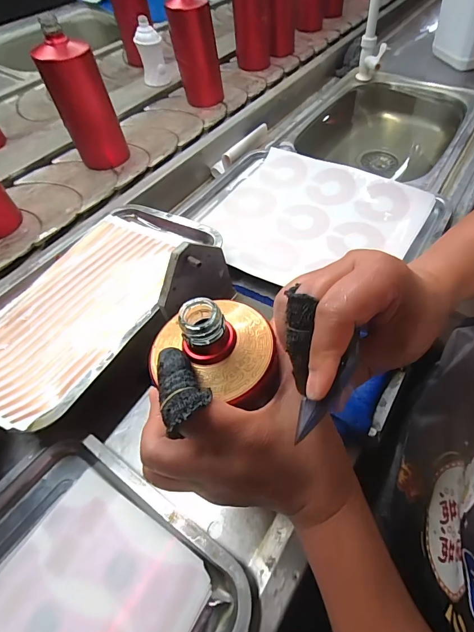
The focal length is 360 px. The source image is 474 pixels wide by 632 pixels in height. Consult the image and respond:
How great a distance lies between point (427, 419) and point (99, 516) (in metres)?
0.306

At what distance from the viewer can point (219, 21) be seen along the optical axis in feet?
3.770

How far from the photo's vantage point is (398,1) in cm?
112.0

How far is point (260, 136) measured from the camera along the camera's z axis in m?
0.708

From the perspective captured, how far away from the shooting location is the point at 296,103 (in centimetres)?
82.9

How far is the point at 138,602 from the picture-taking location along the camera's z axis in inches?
12.56

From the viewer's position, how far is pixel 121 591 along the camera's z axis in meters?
0.327

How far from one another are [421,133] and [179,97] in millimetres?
554

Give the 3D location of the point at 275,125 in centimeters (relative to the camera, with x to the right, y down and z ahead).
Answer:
(9.3, -42.9, 79.0)

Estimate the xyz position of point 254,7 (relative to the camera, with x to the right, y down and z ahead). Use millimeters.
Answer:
(48, -737, 833)

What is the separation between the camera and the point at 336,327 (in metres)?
0.169

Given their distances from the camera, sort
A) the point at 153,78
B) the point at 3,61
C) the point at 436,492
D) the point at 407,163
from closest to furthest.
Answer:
the point at 436,492, the point at 407,163, the point at 153,78, the point at 3,61

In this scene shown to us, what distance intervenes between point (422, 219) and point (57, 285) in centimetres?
51.9

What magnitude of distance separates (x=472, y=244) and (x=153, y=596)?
395 mm

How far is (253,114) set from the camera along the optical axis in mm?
729

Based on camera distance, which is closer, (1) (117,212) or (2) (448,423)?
(2) (448,423)

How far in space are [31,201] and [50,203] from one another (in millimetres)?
36

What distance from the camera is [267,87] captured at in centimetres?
80.8

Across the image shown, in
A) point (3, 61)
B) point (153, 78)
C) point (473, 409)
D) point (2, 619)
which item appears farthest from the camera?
point (3, 61)

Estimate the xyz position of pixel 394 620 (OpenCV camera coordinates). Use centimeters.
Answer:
(9.8, 18.4, 21.7)

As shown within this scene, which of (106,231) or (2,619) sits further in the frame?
(106,231)

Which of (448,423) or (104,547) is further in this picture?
(104,547)

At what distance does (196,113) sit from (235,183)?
252 mm
